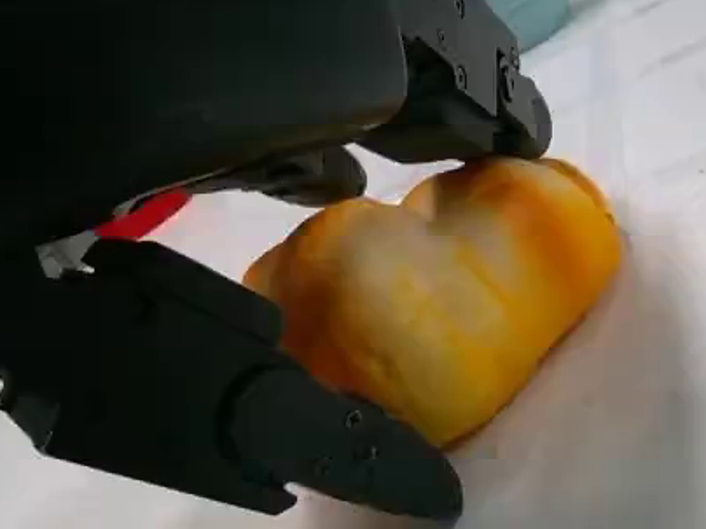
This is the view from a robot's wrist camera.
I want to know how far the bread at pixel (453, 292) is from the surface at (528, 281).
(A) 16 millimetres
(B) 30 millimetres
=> (A)
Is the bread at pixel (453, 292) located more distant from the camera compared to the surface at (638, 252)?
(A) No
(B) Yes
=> (A)
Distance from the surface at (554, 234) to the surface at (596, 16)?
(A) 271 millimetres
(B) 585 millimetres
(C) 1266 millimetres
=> (A)
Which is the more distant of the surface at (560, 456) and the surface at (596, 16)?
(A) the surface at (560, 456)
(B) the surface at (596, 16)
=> (B)
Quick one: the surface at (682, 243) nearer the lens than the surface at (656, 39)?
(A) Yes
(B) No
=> (A)
